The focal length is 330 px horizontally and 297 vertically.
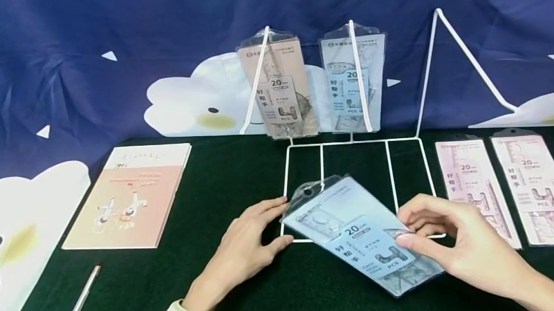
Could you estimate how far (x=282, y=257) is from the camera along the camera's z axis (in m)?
0.539

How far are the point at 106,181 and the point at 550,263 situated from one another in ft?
2.577

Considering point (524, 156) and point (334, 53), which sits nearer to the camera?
point (334, 53)

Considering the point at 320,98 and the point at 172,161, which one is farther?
the point at 172,161

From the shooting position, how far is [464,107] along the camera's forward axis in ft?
1.692

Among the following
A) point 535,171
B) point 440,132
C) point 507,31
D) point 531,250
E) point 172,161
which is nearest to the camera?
point 507,31

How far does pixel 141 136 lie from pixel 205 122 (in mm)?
218

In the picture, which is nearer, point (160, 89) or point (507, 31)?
point (507, 31)

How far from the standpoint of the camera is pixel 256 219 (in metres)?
0.513

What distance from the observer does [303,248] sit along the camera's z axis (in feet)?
1.758

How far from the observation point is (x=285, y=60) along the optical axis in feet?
1.505

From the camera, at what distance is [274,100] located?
1.704ft

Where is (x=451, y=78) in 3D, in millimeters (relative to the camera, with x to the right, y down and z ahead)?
(266, -130, 469)

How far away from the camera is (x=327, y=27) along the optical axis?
447 millimetres

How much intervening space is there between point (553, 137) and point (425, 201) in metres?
0.405

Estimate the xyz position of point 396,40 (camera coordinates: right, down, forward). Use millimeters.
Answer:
(173, -184, 449)

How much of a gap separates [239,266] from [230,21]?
0.363 metres

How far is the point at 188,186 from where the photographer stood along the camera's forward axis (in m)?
0.667

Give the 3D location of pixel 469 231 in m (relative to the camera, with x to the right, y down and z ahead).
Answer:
(0.193, 0.085, 0.318)

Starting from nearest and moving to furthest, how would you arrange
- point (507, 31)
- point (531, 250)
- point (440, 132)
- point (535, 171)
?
point (507, 31)
point (531, 250)
point (535, 171)
point (440, 132)

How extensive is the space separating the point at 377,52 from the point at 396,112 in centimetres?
18.6

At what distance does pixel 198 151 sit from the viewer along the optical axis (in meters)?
0.719

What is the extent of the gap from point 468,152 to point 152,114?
0.610 meters
